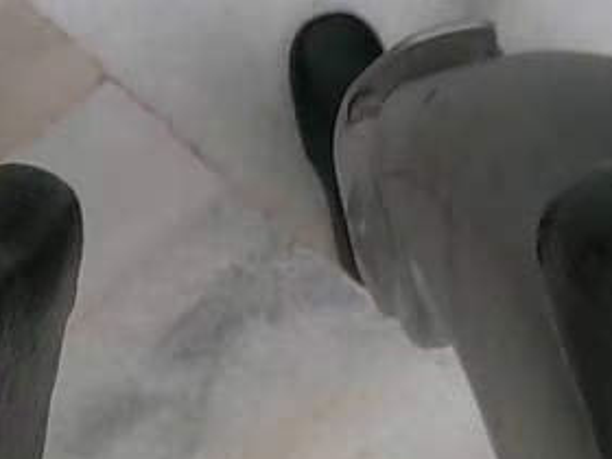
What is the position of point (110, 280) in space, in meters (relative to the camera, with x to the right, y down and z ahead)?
(-0.137, 0.036, 0.608)

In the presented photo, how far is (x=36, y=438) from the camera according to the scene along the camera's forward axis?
0.085m

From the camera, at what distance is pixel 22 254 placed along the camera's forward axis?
0.079 meters

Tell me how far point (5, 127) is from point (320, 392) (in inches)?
11.41

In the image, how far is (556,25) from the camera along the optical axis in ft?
1.963

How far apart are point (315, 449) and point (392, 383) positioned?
7.4 cm

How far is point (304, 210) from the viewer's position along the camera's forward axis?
61.0 centimetres

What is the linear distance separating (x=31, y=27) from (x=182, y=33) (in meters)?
0.101

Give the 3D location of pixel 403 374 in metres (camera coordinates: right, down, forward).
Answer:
(0.070, 0.104, 0.646)

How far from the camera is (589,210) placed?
0.325 feet

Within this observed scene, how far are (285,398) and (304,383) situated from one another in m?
0.018

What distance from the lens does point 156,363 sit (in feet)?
2.051

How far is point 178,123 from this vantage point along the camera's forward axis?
0.588 meters

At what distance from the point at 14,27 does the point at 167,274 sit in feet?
0.648

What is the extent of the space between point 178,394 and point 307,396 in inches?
3.66

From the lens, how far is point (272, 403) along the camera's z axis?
640mm

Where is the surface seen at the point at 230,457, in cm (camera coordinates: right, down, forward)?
(-5.5, 16.6, 64.7)

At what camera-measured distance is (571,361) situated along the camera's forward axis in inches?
4.16

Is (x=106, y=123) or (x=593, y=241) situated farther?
(x=106, y=123)

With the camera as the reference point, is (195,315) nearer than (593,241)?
No

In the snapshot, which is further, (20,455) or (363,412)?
(363,412)
